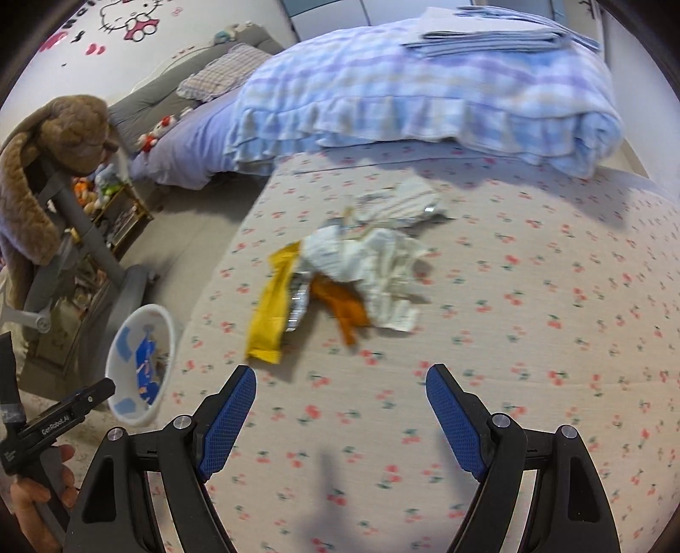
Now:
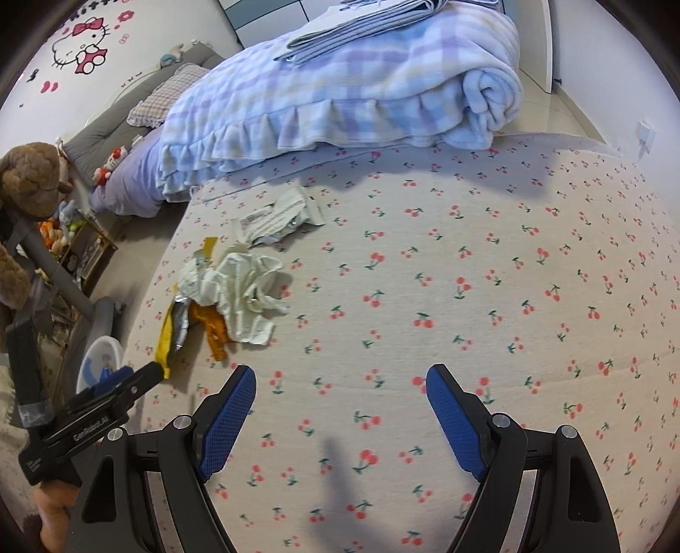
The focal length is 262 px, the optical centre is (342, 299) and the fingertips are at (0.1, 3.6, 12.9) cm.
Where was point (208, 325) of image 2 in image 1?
[339, 305]
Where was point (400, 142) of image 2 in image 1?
[514, 155]
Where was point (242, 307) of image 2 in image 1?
[387, 289]
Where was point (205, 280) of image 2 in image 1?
[347, 253]
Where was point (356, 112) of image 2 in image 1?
[487, 119]
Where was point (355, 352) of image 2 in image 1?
[502, 346]
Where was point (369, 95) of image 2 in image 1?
[501, 106]
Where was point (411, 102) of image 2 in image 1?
[536, 123]
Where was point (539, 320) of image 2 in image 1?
[627, 332]
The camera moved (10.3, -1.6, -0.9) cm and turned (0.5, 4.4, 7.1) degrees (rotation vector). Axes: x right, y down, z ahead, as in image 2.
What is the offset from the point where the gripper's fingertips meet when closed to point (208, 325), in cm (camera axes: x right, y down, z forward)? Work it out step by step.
Match in image 1: (339, 305)
Lens distortion: too large to triangulate
Depth by eye ≈ 21.5 cm
Right of the camera ≈ -12.1 cm
Down from the camera ≈ 2.4 cm
Offset = (right, down, depth) − fingertips = (-12.1, 2.4, 21.5) − (0.1, 3.6, 12.9) = (-12.2, -1.2, 8.6) cm
If I closed now, would that point be between the fingertips? no
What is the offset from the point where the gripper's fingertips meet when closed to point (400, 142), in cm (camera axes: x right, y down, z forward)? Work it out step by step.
Match in image 1: (514, 155)
Lens distortion: too large to triangulate
Depth by eye ≈ 26.2 cm
Right of the camera ≈ 6.8 cm
Down from the camera ≈ -18.3 cm
Offset = (right, down, depth) − fingertips = (6.8, -18.3, 26.2) − (0.1, 3.6, 12.9) = (6.7, -21.9, 13.3) cm
If I closed now, would that point be between the fingertips? no
